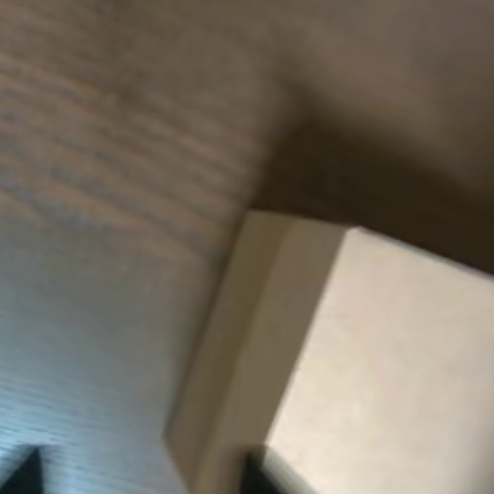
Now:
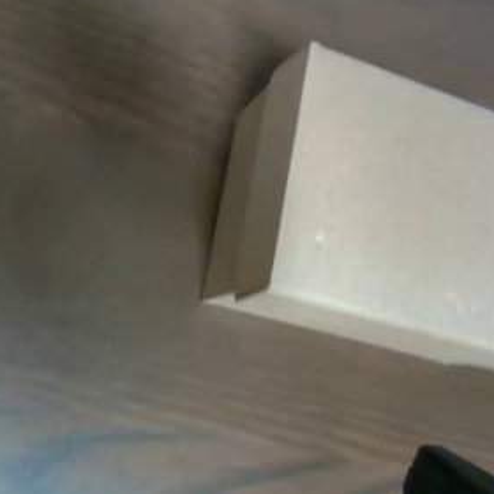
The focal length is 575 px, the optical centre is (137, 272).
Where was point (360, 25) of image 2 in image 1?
[444, 76]
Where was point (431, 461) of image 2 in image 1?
on the gripper
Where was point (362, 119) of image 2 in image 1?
[399, 341]
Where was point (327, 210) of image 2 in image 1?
[320, 469]
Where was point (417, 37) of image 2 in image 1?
out of view
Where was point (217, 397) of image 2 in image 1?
out of view
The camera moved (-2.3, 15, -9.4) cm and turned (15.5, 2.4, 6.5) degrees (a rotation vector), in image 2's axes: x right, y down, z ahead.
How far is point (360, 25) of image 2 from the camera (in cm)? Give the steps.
Same point in image 1: (444, 76)
Lens distortion: small
With the camera's turn undone = (444, 76) rotated by (-15.5, -2.4, -6.5) degrees = (383, 211)
Shift in y = 211 - 25 = 186 px
Pixels from centre = 211 - 272 = -61 px
Depth = (focal length * move down - pixels from centre * move ahead) / shift = (575 * 15 - (-61) * (-9.4)) / 186 = (8625 - 573.4) / 186 = 8051.6 / 186 = 43.3 cm
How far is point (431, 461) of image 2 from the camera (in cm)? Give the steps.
Same point in image 1: it moves with the camera, so can't triangulate
Depth by eye: about 8.8 cm
